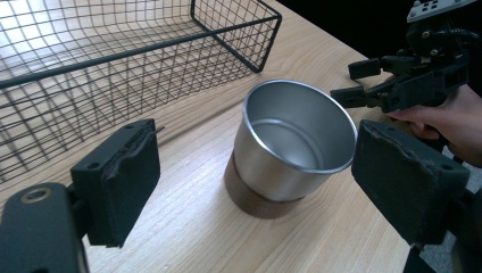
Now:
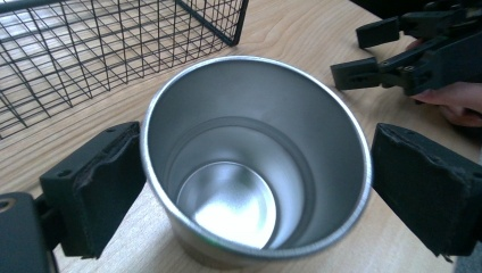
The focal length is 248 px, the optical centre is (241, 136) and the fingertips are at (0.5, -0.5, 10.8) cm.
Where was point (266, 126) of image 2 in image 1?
[292, 125]
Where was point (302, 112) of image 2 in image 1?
[319, 114]
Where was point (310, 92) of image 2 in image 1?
[325, 101]
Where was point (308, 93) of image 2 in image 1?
[324, 102]
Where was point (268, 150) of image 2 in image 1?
[294, 141]
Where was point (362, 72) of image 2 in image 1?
[353, 96]
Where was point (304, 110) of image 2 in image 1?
[320, 113]
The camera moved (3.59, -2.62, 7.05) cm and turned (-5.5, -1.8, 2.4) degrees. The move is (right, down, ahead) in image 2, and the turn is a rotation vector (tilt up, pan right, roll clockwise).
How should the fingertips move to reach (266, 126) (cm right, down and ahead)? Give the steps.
Match in image 1: (292, 125)
Lens distortion: small
Corrected for the turn = (292, 125) rotated by (5.5, 1.8, -2.4) degrees = (300, 98)
Shift in x = 300 - 266 = 34 px
Pixels from centre = 300 - 241 = 59 px
Depth = (focal length * move right - pixels from centre * move ahead) / shift = (248 * 3.59 - 59 * 7.05) / 34 = (890.32 - 415.95) / 34 = 474.37 / 34 = 14.0 cm
Right of the camera = (x - centre x) * depth / focal length = (266 - 241) * 14.0 / 248 = 1.4 cm
Down from the camera = (y - centre y) * depth / focal length = (126 - 136) * 14.0 / 248 = -0.6 cm
Offset = (right, down, depth) - fingertips = (1.4, -0.6, 14.0) - (0.5, -0.5, 10.8) = (0.9, -0.1, 3.2) cm
Between the fingers? no
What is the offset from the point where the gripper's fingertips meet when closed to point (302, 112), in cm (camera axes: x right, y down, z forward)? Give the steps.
Match in image 1: (319, 114)
Lens distortion: small
Corrected for the turn = (319, 114) rotated by (5.5, 1.8, -2.4) degrees = (327, 86)
Shift in y = 86 - 112 = -26 px
Pixels from centre = 86 - 136 = -50 px
Depth = (focal length * move down - pixels from centre * move ahead) / shift = (248 * (-2.62) - (-50) * 7.05) / (-26) = (-649.76 - (-352.5)) / (-26) = -297.26 / (-26) = 11.4 cm
Right of the camera = (x - centre x) * depth / focal length = (302 - 241) * 11.4 / 248 = 2.8 cm
Down from the camera = (y - centre y) * depth / focal length = (112 - 136) * 11.4 / 248 = -1.1 cm
Offset = (right, down, depth) - fingertips = (2.8, -1.1, 11.4) - (0.5, -0.5, 10.8) = (2.3, -0.6, 0.6) cm
Between the fingers? maybe
